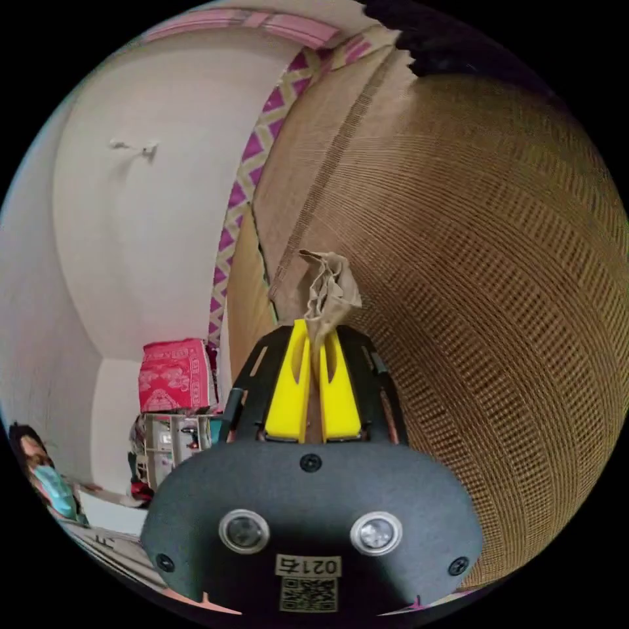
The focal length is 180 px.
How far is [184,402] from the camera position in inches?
80.13

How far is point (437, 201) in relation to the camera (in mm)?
167

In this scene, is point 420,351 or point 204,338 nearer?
point 420,351

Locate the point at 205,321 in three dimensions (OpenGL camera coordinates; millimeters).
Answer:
(-1519, -3, -2288)

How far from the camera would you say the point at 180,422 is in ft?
6.75

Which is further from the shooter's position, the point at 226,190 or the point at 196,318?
the point at 196,318

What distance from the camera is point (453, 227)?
0.15m

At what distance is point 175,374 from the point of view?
2.17m

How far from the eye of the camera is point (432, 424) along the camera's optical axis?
0.16m

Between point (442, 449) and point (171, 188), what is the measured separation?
2.00m

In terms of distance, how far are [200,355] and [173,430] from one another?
48.11 inches

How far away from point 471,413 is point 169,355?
322.8cm

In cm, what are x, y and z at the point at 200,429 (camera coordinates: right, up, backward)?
(-172.9, -161.3, -217.2)

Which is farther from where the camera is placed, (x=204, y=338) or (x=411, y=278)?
(x=204, y=338)

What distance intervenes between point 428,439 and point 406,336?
0.401 feet

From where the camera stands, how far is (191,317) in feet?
7.10

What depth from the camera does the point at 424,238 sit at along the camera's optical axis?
0.19 meters

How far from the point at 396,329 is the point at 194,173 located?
70.12 inches

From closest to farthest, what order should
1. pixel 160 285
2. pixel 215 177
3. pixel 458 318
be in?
1. pixel 458 318
2. pixel 215 177
3. pixel 160 285

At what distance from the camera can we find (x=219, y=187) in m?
1.17

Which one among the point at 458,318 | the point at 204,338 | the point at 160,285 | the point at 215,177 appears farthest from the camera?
the point at 204,338

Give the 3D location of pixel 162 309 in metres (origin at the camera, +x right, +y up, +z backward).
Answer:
(-1.989, 0.149, -1.910)

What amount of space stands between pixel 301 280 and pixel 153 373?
9.914 feet
